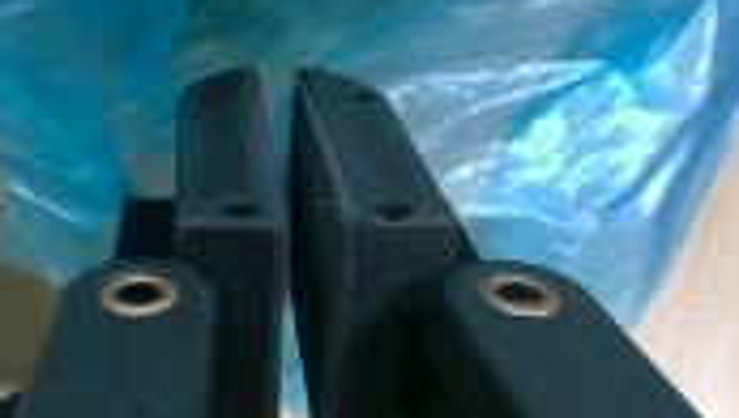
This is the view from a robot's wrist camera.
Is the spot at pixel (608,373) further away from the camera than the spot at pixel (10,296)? no
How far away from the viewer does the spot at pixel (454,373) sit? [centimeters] Roughly 7.4 cm.
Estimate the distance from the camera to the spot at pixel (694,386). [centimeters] Maybe 27.3 cm.
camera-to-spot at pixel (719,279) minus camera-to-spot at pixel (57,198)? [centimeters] 16.9 cm behind.
